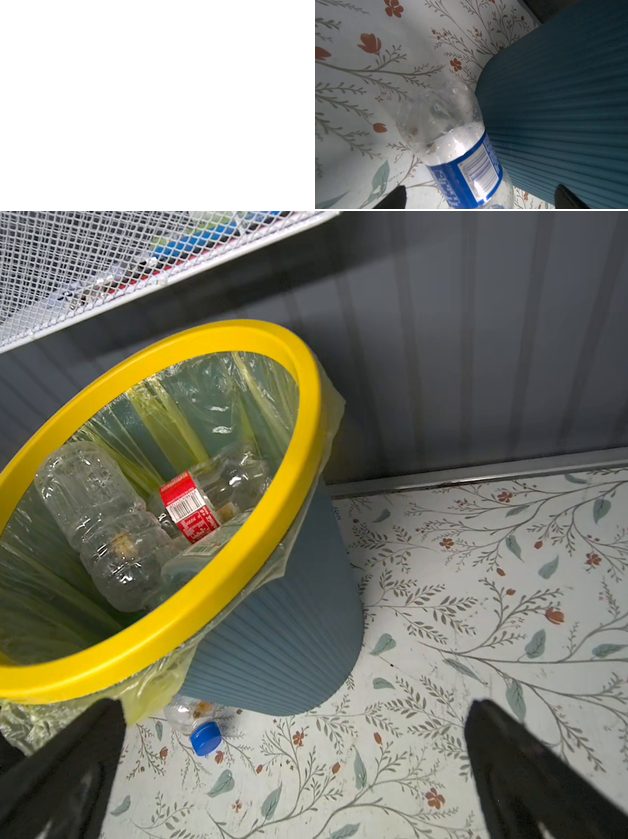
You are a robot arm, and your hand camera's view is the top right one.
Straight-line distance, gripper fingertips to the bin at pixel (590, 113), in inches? 3.2 in
